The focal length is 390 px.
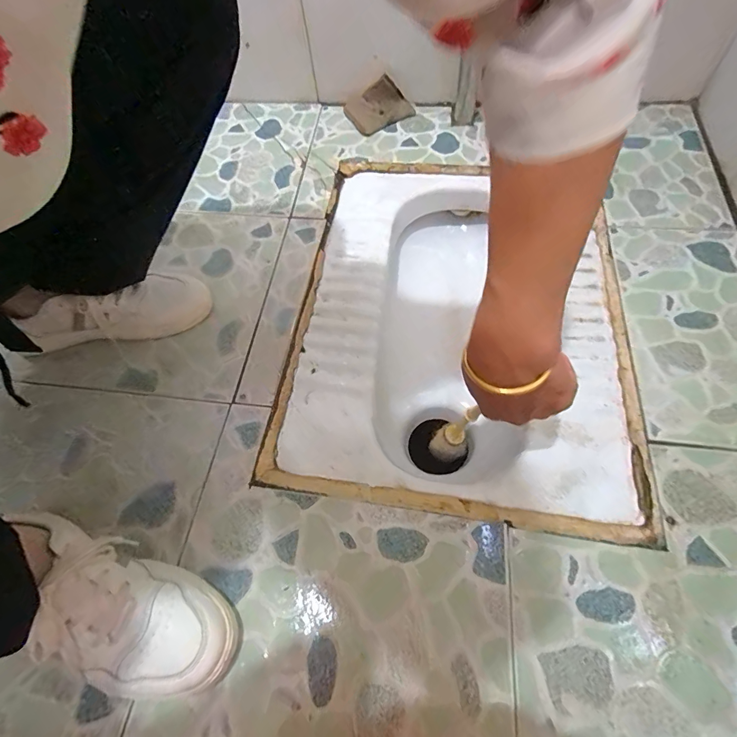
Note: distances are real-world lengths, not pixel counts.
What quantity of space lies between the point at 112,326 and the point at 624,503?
574mm

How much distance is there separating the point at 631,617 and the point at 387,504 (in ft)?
0.72

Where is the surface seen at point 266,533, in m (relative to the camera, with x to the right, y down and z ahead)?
(-0.097, 0.157, 0.371)

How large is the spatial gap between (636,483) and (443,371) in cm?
27.3

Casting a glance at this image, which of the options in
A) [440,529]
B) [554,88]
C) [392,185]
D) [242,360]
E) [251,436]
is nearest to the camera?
[554,88]

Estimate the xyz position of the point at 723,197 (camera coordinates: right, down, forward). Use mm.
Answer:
(490, -236, 538)

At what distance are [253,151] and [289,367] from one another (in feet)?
1.41

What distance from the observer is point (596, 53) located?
0.551ft

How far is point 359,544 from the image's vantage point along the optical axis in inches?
14.32

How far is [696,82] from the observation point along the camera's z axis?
0.64 m

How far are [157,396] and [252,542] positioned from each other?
20.6 centimetres

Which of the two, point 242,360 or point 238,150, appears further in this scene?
point 238,150

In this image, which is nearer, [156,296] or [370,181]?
[156,296]

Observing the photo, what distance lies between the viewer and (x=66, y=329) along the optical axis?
0.46 meters

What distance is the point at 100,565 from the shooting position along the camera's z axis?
0.30m

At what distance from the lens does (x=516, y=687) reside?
1.002 ft

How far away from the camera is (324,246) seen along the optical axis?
22.08 inches

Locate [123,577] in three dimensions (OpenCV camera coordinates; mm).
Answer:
(-192, 164, 306)

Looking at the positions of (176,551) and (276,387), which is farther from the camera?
(276,387)

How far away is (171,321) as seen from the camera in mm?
481

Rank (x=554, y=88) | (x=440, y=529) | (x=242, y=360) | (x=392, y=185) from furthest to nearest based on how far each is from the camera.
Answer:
(x=392, y=185), (x=242, y=360), (x=440, y=529), (x=554, y=88)

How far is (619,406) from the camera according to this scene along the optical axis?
0.42 meters

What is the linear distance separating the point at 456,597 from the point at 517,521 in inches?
3.51
